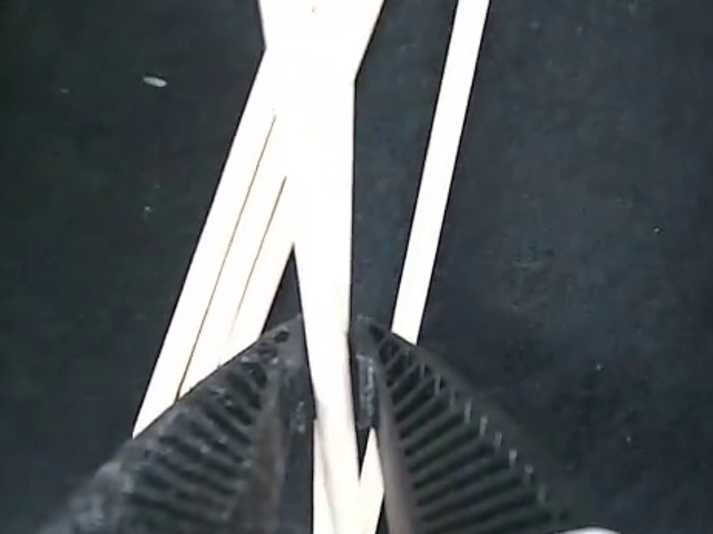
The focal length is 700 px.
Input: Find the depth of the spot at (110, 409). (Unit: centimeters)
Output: 15.8 cm
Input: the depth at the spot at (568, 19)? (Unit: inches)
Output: 5.6 in
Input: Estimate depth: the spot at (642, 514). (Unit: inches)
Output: 6.4 in
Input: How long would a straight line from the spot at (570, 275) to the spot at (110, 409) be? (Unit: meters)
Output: 0.106 m
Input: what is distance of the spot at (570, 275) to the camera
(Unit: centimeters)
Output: 15.3 cm
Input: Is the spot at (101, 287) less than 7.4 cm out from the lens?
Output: no
